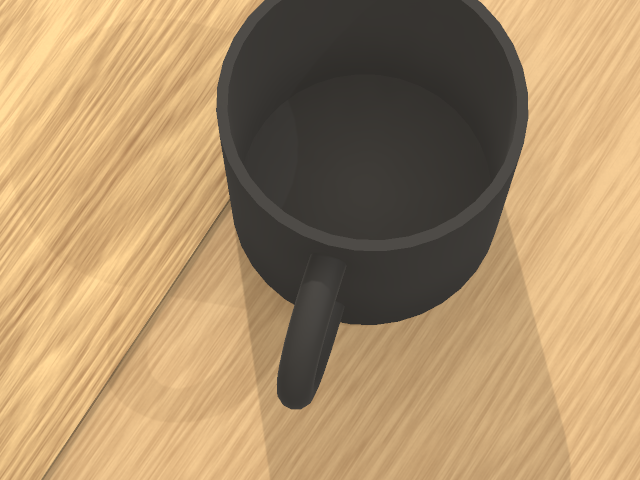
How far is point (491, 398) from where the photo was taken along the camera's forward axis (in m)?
0.503

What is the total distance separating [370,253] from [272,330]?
8.0 cm

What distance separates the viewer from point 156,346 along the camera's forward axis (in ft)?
1.666

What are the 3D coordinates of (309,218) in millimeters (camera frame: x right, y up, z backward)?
(-3, 7, -513)

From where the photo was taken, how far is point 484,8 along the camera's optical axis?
45.6cm

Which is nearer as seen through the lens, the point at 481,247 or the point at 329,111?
the point at 481,247

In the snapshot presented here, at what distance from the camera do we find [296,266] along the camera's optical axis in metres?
0.467

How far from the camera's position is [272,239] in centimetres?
45.9

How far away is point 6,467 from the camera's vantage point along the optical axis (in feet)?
1.622

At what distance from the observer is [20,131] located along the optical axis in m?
0.526

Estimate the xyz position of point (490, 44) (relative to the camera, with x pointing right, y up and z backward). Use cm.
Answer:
(4.6, 5.3, -46.1)

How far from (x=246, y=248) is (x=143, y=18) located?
8.7 centimetres

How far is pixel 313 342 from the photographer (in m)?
0.440

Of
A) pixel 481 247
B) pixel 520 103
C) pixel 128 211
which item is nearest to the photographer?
pixel 520 103

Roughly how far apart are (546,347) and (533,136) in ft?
0.221

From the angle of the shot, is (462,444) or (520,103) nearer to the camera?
(520,103)

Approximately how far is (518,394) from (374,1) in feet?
0.406

